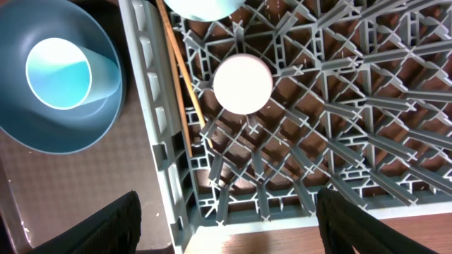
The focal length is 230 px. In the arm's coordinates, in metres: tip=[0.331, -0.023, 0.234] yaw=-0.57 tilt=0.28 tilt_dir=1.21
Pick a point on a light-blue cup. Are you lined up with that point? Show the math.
Light-blue cup: pixel (73, 75)
Going straight down, the gripper lands at: (235, 124)
Gap right in the picture ~ -0.217 m
Gap up in the picture ~ 0.069 m
Picture right, in the arm's axes = (cos(yaw), sin(yaw)) = (cos(-0.57), sin(-0.57)) = (0.842, -0.540)
Picture up, in the arm's axes = (-sin(yaw), cos(yaw)) = (0.540, 0.842)
Move = gap right * picture right + gap up * picture up = -0.217 * (0.842, -0.540) + 0.069 * (0.540, 0.842) = (-0.145, 0.175) m
Goal = tip + move = (0.331, -0.023) + (-0.145, 0.175) = (0.186, 0.152) m
Length of the move = sqrt((-0.145)**2 + 0.175**2) = 0.227 m
Lined up (within 0.02 m)? 0.227 >= 0.02, so no
